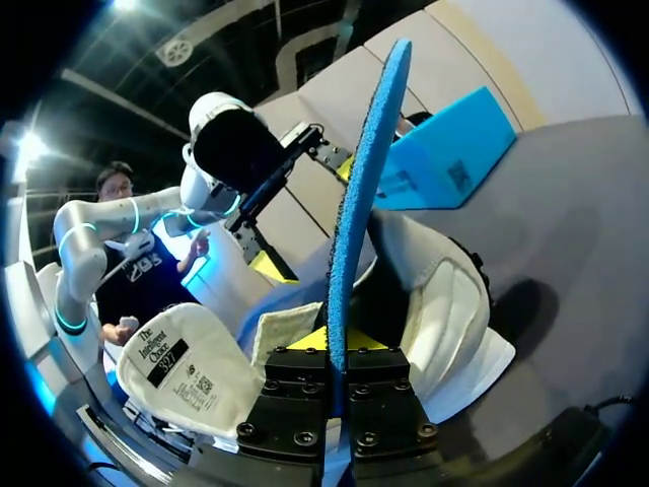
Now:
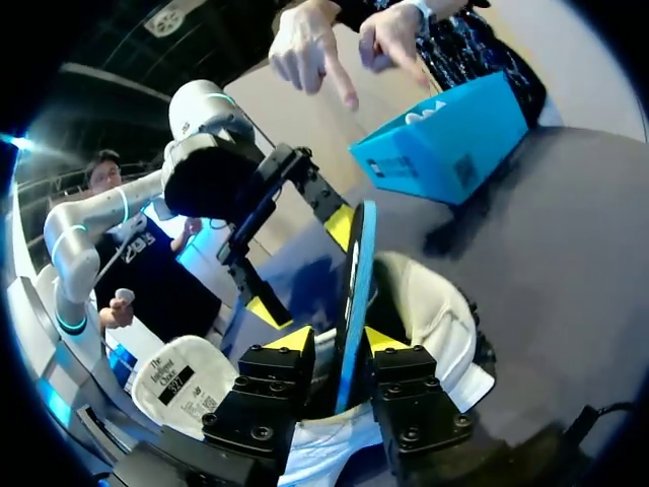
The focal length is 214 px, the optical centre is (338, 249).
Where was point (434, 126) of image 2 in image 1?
[428, 135]
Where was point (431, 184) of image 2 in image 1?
[429, 192]
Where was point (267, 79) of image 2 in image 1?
[272, 113]
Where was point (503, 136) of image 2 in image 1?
[492, 143]
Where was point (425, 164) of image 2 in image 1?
[422, 174]
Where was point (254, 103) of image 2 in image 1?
hidden
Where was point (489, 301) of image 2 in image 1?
[494, 276]
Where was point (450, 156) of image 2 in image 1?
[444, 162]
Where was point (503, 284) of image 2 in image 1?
[505, 259]
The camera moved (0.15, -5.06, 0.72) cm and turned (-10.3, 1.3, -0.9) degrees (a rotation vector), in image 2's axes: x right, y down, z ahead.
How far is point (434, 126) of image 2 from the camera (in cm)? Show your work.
Match in image 1: (428, 135)
Lens distortion: too large to triangulate
Depth ≈ 23.5 cm
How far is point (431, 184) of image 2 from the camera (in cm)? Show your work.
Match in image 1: (429, 192)
Lens distortion: too large to triangulate
Depth ≈ 32.2 cm
